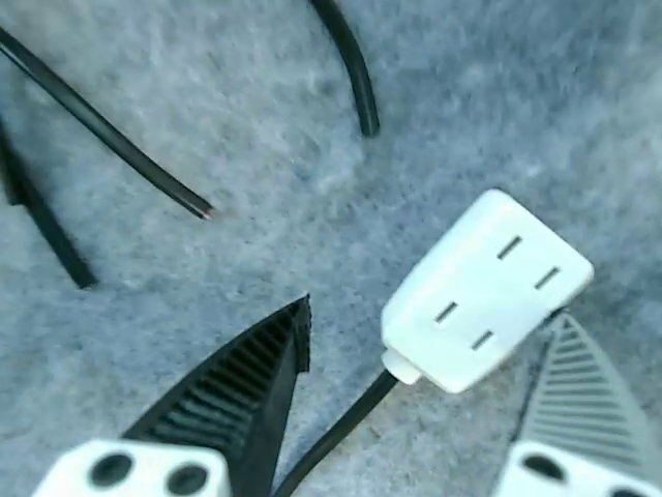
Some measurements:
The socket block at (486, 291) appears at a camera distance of 14.0 centimetres.
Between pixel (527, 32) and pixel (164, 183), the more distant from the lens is pixel (164, 183).
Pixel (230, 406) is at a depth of 9.2 centimetres.
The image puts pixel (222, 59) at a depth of 15.1 centimetres.
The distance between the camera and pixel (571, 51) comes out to 13.6 centimetres.
